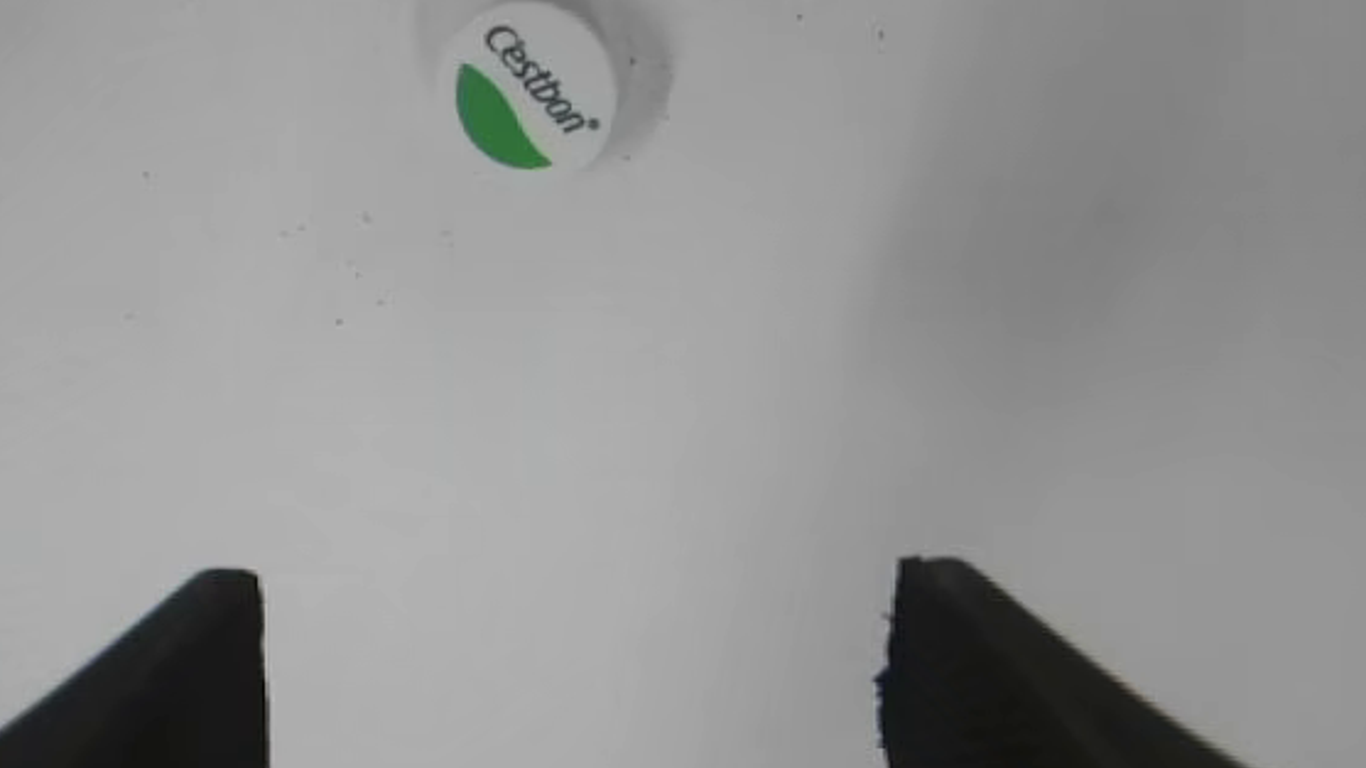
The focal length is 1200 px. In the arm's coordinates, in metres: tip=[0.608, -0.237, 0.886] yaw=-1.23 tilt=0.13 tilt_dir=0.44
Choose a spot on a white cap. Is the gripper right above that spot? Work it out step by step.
White cap: pixel (528, 89)
Spot straight below the gripper: (582, 375)
Gap right in the picture ≈ -0.008 m
Gap up in the picture ≈ 0.052 m
Picture right, in the arm's axes = (cos(yaw), sin(yaw)) = (cos(-1.23), sin(-1.23)) = (0.334, -0.942)
Picture up, in the arm's axes = (-sin(yaw), cos(yaw)) = (0.942, 0.334)
Move = gap right * picture right + gap up * picture up = -0.008 * (0.334, -0.942) + 0.052 * (0.942, 0.334) = (0.046, 0.025) m
New position = tip + move = (0.608, -0.237) + (0.046, 0.025) = (0.654, -0.212) m
Length of the move = sqrt(0.046^2 + 0.025^2) = 0.052 m
Lined up (within 0.02 m)? 0.052 >= 0.02, so no
